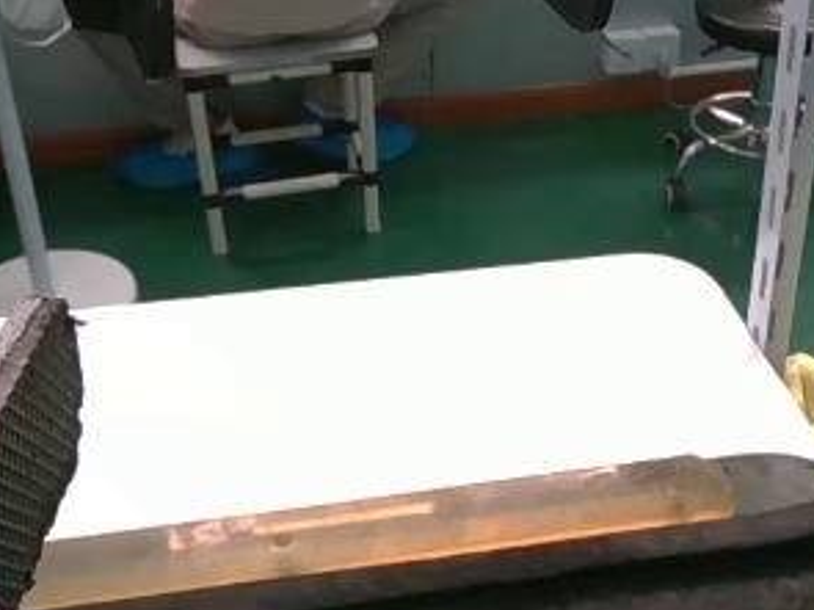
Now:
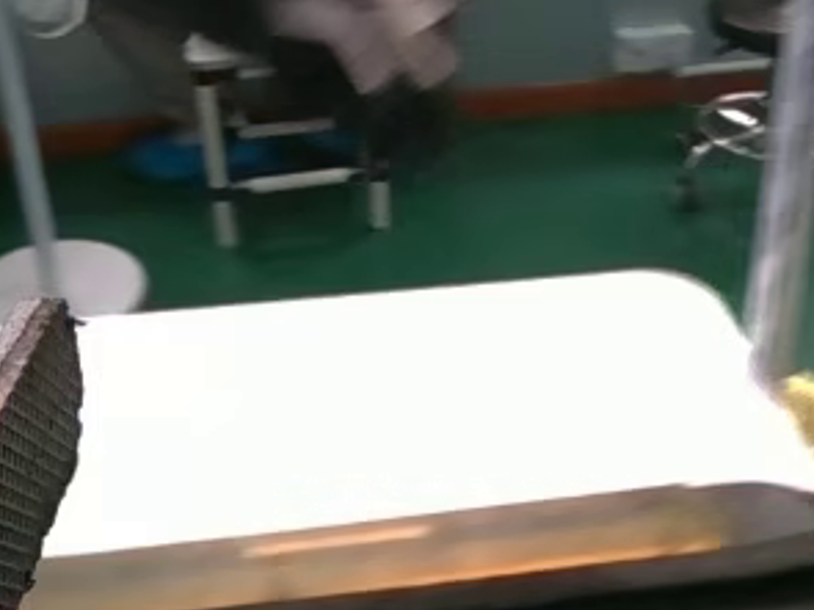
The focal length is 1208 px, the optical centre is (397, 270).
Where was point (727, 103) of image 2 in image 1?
[717, 102]
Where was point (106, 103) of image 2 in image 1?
[95, 113]
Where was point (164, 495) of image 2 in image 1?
[168, 479]
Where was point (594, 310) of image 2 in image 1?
[595, 291]
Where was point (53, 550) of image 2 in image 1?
[56, 540]
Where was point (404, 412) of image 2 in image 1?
[408, 394]
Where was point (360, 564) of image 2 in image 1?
[368, 540]
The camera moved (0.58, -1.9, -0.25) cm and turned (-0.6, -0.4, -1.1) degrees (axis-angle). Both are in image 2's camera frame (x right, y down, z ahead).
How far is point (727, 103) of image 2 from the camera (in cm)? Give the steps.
Match in image 1: (717, 102)
Lens distortion: small
Corrected for the turn = (717, 102) rotated by (0.6, 0.4, 1.1) degrees = (730, 95)
Parallax in y = 95 - 103 = -8 px, too small to triangulate
Depth ≈ 271.9 cm
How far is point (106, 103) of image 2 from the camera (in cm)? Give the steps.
Match in image 1: (95, 113)
Lens distortion: small
Corrected for the turn = (95, 113) rotated by (0.6, 0.4, 1.1) degrees = (107, 95)
Parallax in y = 95 - 103 = -8 px, too small to triangulate
Depth ≈ 267.9 cm
